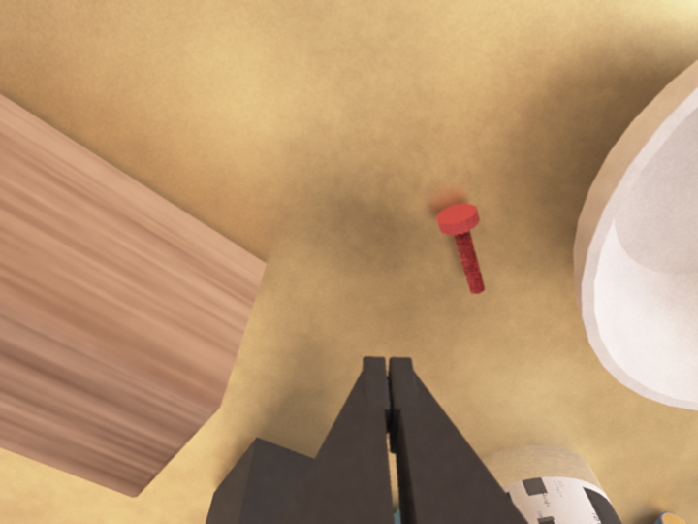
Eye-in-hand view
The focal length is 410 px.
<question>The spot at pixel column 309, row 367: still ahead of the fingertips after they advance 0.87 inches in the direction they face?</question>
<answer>yes</answer>
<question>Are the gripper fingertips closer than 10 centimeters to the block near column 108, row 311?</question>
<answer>yes</answer>
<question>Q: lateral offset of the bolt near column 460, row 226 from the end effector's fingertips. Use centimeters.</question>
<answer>right by 2.2</answer>
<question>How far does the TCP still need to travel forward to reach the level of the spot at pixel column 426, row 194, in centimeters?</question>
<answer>4.3</answer>
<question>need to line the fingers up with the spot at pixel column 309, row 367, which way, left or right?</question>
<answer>left</answer>
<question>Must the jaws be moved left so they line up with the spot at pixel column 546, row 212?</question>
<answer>no</answer>
